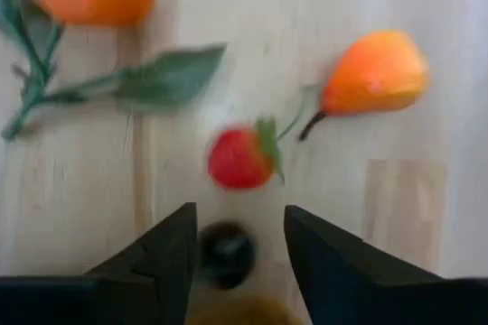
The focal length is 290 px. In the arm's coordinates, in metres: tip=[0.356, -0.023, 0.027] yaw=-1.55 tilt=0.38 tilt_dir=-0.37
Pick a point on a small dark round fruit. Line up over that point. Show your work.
Small dark round fruit: at (227, 255)
Where the gripper would land: (233, 210)
Gap right in the picture ~ -0.003 m
Gap up in the picture ~ -0.017 m
Picture right, in the arm's axes = (cos(yaw), sin(yaw)) = (cos(-1.55), sin(-1.55)) = (0.021, -1.000)
Picture up, in the arm's axes = (-sin(yaw), cos(yaw)) = (1.000, 0.021)
Move = gap right * picture right + gap up * picture up = -0.003 * (0.021, -1.000) + (-0.017) * (1.000, 0.021) = (-0.017, 0.003) m
New position = tip + move = (0.356, -0.023) + (-0.017, 0.003) = (0.339, -0.020) m
Distance to move = sqrt((-0.017)**2 + 0.003**2) = 0.017 m
Already lined up (within 0.02 m)? 0.017 < 0.02, so yes
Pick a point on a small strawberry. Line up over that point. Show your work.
Small strawberry: at (239, 158)
Where the gripper would land: (233, 210)
Gap right in the picture ~ 0.001 m
Gap up in the picture ~ 0.022 m
Picture right, in the arm's axes = (cos(yaw), sin(yaw)) = (cos(-1.55), sin(-1.55)) = (0.021, -1.000)
Picture up, in the arm's axes = (-sin(yaw), cos(yaw)) = (1.000, 0.021)
Move = gap right * picture right + gap up * picture up = 0.001 * (0.021, -1.000) + 0.022 * (1.000, 0.021) = (0.022, -0.001) m
New position = tip + move = (0.356, -0.023) + (0.022, -0.001) = (0.378, -0.024) m
Distance to move = sqrt(0.022**2 + (-0.001)**2) = 0.022 m
Already lined up (within 0.02 m)? 0.022 >= 0.02, so no
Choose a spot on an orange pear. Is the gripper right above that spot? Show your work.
Orange pear: at (374, 73)
Where the gripper would land: (233, 210)
Gap right in the picture ~ 0.046 m
Gap up in the picture ~ 0.052 m
Picture right, in the arm's axes = (cos(yaw), sin(yaw)) = (cos(-1.55), sin(-1.55)) = (0.021, -1.000)
Picture up, in the arm's axes = (-sin(yaw), cos(yaw)) = (1.000, 0.021)
Move = gap right * picture right + gap up * picture up = 0.046 * (0.021, -1.000) + 0.052 * (1.000, 0.021) = (0.053, -0.045) m
New position = tip + move = (0.356, -0.023) + (0.053, -0.045) = (0.409, -0.068) m
Distance to move = sqrt(0.053**2 + (-0.045)**2) = 0.070 m
Lined up (within 0.02 m)? 0.070 >= 0.02, so no
